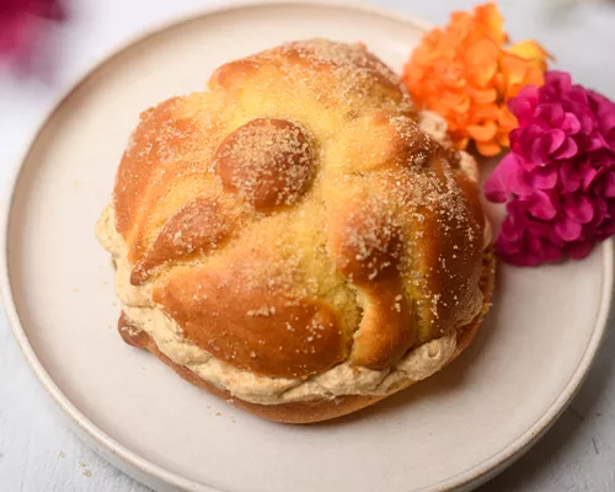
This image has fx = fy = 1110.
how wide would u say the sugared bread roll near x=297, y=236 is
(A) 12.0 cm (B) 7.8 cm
(A)
